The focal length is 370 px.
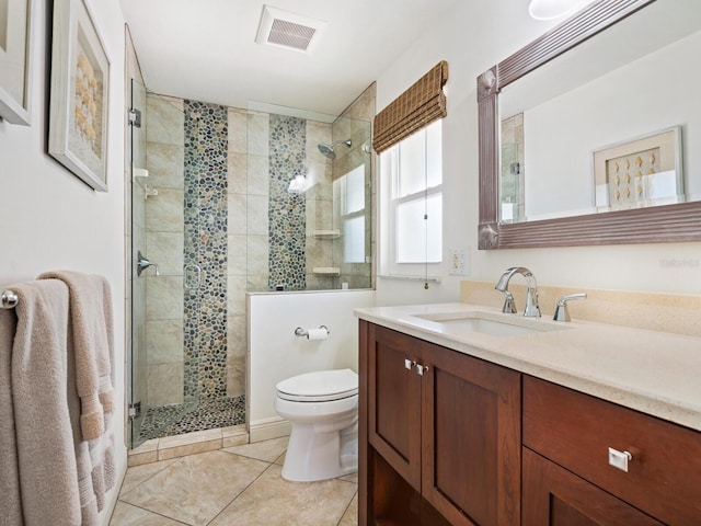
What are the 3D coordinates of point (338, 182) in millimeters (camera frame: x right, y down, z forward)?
(-87, -611, 2771)

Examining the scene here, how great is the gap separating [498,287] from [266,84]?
2.31 metres

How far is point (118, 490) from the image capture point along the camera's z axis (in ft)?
5.86

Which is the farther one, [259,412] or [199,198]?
[199,198]

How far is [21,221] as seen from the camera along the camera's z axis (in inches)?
30.5

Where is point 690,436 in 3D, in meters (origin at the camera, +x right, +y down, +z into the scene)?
(0.47, 0.24, 0.51)

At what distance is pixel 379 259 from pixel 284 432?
1.32 m

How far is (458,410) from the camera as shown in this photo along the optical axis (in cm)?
98

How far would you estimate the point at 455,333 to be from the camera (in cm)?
101

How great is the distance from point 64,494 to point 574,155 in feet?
5.35

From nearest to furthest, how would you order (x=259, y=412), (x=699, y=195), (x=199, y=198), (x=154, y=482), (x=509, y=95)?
(x=699, y=195) → (x=509, y=95) → (x=154, y=482) → (x=259, y=412) → (x=199, y=198)

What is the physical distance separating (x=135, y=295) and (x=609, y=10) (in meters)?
2.57

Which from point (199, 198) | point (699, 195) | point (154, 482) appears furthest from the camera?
point (199, 198)

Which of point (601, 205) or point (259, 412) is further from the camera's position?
point (259, 412)

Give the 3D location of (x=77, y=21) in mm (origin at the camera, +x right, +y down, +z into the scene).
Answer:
(-784, -693, 1048)

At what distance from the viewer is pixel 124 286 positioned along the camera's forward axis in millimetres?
1995

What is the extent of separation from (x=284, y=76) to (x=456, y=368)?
240cm

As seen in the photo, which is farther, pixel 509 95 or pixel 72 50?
pixel 509 95

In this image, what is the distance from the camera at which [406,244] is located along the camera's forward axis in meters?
2.43

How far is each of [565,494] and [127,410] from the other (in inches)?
85.5

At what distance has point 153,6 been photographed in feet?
6.28

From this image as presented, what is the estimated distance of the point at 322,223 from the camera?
2.72 m

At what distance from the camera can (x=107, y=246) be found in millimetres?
1582
